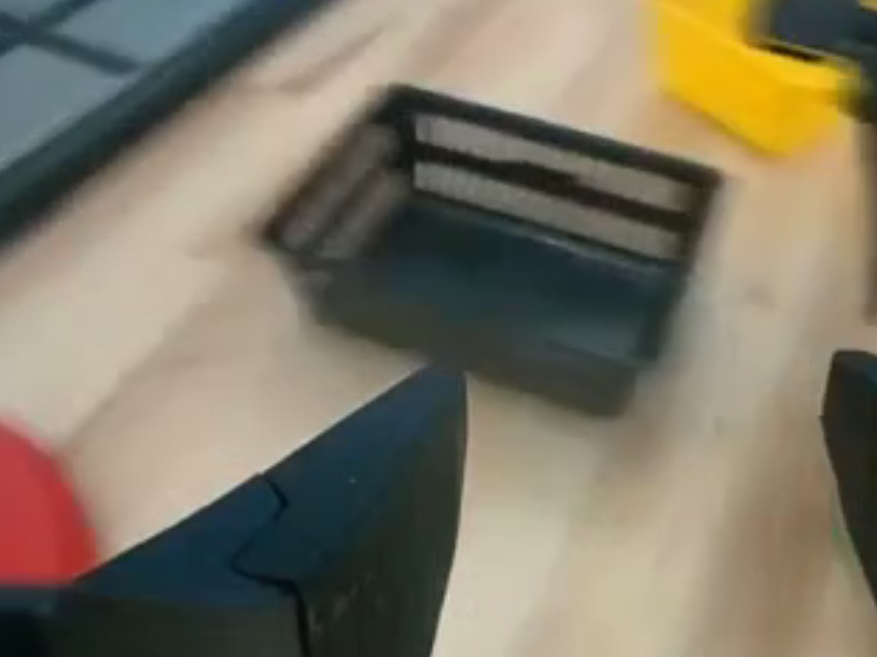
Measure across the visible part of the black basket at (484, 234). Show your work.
Real size ≈ 16.0 cm
Edges: (304, 179), (678, 299)
Size in pixels = √((678 - 304)² + (299 - 179)²) = 393 px
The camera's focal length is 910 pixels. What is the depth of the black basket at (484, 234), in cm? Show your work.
Distance = focal length · real size / size in pixels = 910 · 16.0 / 393 = 37.0 cm
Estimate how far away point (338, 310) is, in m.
0.341
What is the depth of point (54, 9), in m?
2.096
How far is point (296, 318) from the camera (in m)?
0.368
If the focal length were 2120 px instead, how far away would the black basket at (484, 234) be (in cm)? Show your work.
Distance = focal length · real size / size in pixels = 2120 · 16.0 / 393 = 86.3 cm
